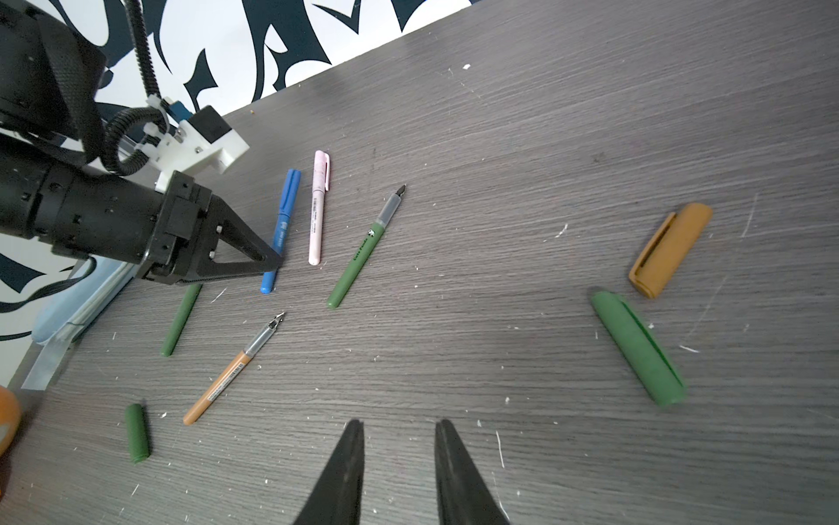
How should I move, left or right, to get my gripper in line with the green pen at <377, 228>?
Left
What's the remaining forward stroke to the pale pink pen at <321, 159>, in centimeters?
29.2cm
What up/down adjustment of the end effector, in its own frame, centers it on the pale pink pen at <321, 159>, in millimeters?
Up by 38mm
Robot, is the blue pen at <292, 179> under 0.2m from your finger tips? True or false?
False
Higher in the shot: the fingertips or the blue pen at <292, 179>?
The blue pen at <292, 179>
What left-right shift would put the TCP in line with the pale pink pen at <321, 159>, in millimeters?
Left by 99mm
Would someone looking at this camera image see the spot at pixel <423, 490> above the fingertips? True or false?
False
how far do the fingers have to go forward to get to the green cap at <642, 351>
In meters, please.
0.056m
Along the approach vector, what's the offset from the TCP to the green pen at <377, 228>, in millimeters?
186mm
